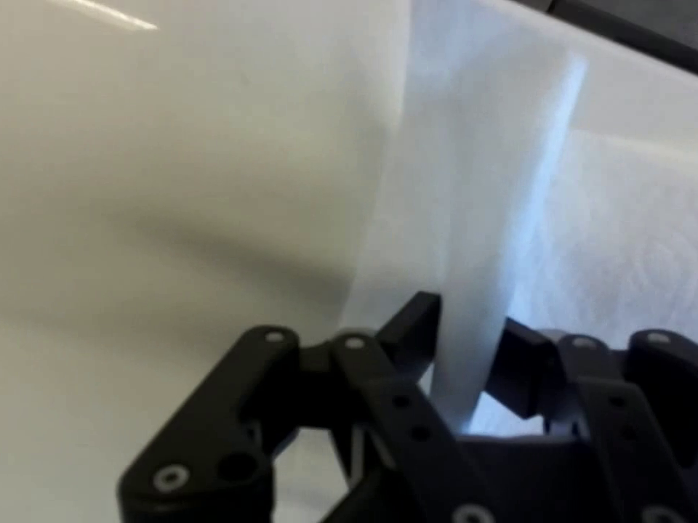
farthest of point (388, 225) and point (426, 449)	point (388, 225)
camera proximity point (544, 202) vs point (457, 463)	point (457, 463)
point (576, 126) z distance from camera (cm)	16.9
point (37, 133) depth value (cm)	17.3
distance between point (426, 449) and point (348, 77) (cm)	11.8
